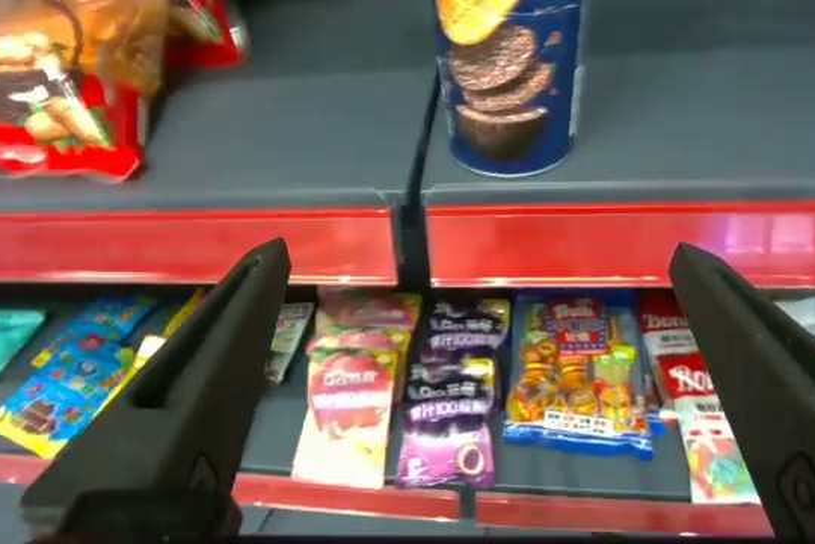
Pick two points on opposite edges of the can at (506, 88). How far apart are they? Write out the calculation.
True span ≈ 6.2 cm
Edges: (441, 88), (580, 88)
Span in pixels = 580 - 441 = 139 px
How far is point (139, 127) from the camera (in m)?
0.309
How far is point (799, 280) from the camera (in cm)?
22.1
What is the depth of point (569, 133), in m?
0.235
